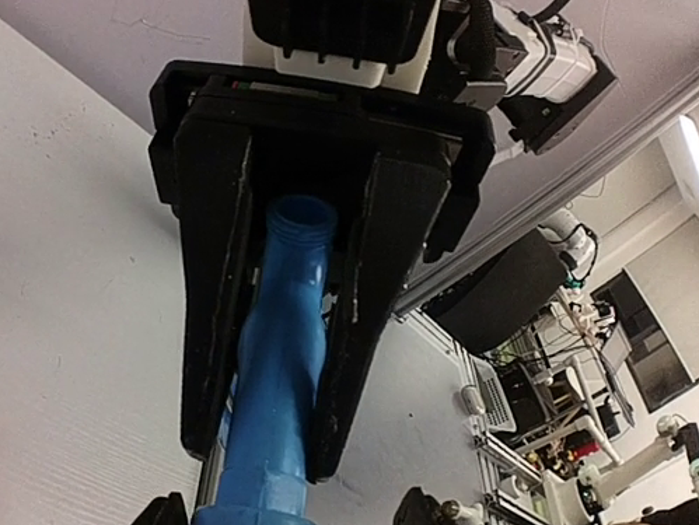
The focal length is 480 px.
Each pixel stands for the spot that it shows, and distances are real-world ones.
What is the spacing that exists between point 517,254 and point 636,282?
191.27 inches

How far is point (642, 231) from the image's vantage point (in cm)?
530.8

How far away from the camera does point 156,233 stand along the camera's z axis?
19.55 inches

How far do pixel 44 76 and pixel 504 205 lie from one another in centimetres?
68.5

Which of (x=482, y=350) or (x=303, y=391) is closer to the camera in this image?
(x=303, y=391)

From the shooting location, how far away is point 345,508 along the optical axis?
457 mm

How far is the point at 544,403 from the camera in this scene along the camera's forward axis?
1597 millimetres

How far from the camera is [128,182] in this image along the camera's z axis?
0.50 meters

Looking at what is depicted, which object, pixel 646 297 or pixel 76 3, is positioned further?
pixel 646 297

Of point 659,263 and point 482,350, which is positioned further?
point 659,263

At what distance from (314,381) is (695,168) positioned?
558.4 centimetres

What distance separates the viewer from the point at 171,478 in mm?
339

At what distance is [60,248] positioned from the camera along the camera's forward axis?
0.38 meters

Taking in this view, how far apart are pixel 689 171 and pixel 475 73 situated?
18.332ft

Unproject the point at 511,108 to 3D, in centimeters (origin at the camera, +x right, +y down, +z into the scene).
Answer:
(16.4, -15.2, 44.2)

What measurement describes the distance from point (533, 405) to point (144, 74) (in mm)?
1599

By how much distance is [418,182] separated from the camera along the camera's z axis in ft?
0.37

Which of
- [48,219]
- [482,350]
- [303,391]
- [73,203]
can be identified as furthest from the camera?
[482,350]

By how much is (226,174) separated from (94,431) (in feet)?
0.97

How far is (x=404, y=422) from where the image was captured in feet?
2.14

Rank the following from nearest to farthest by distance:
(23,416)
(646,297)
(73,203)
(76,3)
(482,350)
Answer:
(23,416) → (73,203) → (76,3) → (482,350) → (646,297)

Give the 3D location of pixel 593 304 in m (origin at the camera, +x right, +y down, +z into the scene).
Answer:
(1.525, 0.250, 2.717)

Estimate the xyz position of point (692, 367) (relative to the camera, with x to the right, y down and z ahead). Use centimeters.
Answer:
(358.7, 104.0, 401.2)
